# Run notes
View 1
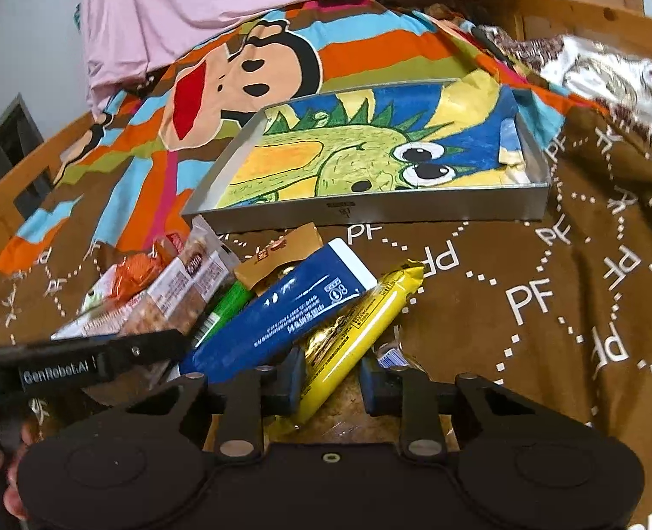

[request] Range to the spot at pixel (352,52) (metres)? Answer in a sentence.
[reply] That's 0.474 m.
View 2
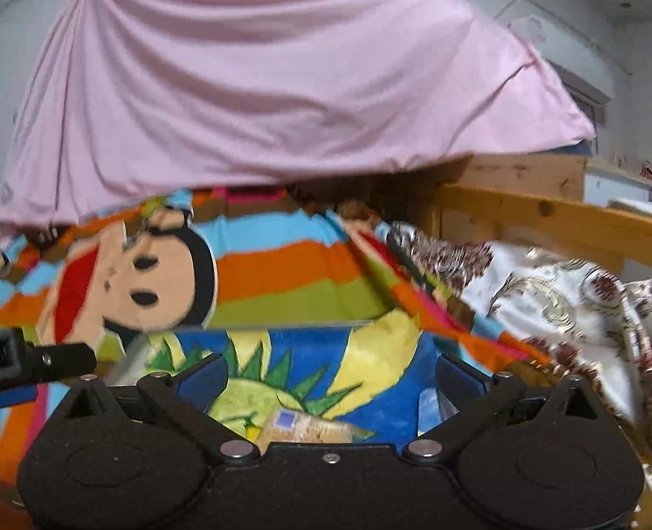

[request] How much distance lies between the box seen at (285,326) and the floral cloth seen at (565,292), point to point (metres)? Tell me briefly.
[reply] Straight line: 0.348 m.
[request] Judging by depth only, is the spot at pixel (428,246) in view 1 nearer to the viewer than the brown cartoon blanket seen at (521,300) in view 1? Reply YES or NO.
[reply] NO
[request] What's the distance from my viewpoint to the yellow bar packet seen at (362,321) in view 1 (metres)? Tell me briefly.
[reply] Depth: 0.135 m.
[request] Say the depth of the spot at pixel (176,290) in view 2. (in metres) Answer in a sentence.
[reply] I'd estimate 0.457 m.
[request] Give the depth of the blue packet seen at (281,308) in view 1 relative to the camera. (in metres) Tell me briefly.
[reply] Close to 0.174 m.
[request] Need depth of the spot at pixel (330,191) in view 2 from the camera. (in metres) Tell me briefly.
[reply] Close to 0.720 m.
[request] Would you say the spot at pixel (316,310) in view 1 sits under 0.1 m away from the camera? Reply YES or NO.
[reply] NO
